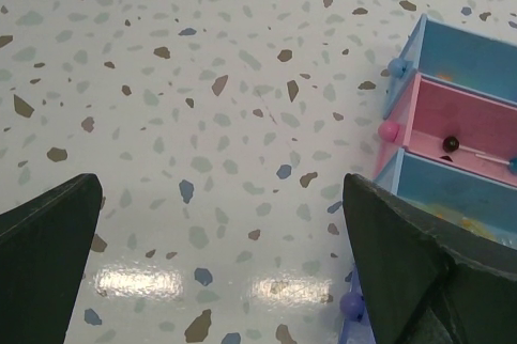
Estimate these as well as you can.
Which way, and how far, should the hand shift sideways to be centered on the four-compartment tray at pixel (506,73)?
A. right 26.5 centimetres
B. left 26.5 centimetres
A. right 26.5 centimetres
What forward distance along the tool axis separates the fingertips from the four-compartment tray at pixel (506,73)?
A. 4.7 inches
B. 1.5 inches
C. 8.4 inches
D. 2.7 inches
C. 8.4 inches
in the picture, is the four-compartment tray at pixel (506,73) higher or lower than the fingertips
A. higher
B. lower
A. higher
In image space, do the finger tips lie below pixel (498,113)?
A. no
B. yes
B. yes
